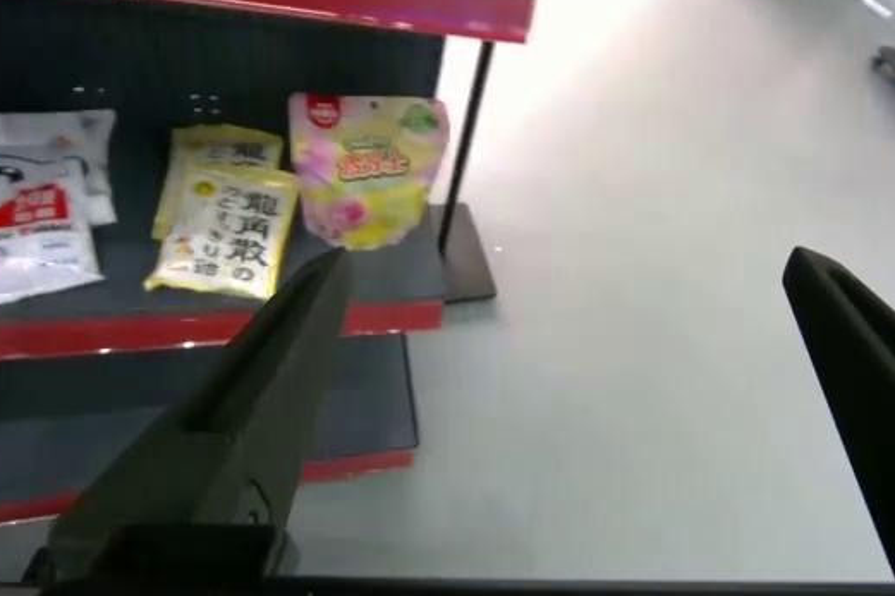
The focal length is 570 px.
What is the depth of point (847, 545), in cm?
133.4
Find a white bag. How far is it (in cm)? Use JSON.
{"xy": [35, 201], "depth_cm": 60.3}
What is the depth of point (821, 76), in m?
2.665
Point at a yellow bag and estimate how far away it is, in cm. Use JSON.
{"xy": [224, 210], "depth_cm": 68.3}
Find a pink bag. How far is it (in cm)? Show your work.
Location: (366, 167)
Edge pixels: (295, 170), (435, 174)
Apparent size = √((435 - 295)² + (174 - 170)²) = 140 px
Actual size ≈ 15.7 cm
Distance from the camera = focal length × actual size / apparent size = 570 × 15.7 / 140 = 63.9 cm
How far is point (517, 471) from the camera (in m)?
1.173
